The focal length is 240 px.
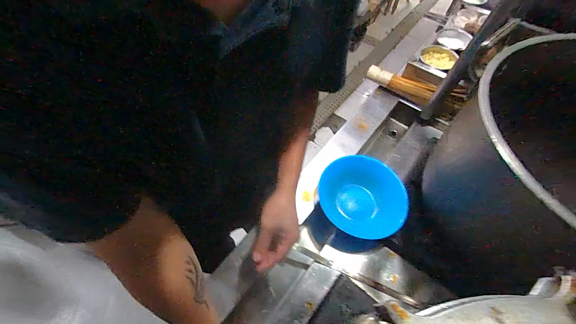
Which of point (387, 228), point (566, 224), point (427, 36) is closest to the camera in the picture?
point (566, 224)

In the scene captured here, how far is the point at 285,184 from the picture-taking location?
0.427 m

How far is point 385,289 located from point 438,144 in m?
0.339

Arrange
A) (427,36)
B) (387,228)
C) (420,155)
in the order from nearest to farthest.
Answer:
(387,228) < (420,155) < (427,36)

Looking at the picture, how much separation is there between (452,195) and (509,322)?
28.1 cm

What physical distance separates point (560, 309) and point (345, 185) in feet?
1.509

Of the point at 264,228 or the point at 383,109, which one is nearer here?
the point at 264,228

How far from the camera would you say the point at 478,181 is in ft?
1.191

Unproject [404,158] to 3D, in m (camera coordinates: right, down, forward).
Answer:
(0.352, -0.011, 0.732)

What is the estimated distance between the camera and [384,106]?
30.41 inches

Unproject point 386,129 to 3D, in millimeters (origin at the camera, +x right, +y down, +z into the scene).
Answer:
(337, -111, 827)

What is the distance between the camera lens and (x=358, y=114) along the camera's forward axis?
0.784 m

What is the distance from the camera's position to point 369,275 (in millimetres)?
578

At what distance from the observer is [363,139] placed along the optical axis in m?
0.713

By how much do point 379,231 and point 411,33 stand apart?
2091 mm

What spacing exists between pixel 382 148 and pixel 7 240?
1050 millimetres

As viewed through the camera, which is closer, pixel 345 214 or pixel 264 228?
pixel 264 228

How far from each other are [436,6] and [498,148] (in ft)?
8.088

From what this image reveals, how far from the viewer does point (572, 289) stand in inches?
7.53

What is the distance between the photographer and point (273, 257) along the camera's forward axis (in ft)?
1.349

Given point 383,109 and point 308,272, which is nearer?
point 308,272

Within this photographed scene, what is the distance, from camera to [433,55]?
31.72 inches

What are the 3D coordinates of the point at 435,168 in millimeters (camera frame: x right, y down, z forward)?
(296, 12, 490)
